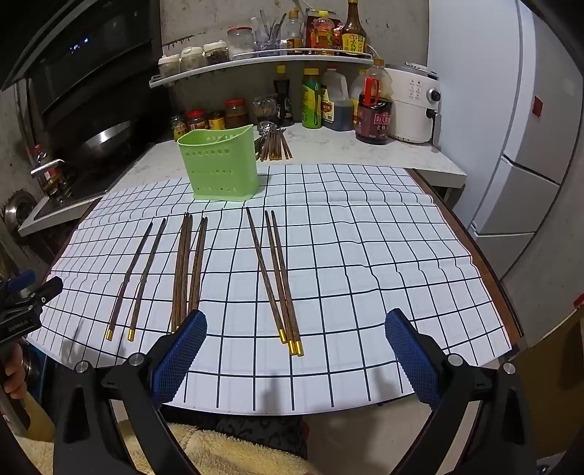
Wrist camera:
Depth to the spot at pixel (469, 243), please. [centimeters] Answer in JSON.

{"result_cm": 33.5}

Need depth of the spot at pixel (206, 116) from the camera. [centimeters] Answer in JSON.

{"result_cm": 73.0}

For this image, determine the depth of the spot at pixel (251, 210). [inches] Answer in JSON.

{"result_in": 15.9}

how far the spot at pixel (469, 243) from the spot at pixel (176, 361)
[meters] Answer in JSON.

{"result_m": 0.466}

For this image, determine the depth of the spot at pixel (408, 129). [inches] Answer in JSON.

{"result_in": 25.1}

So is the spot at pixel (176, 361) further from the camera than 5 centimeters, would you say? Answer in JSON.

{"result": true}

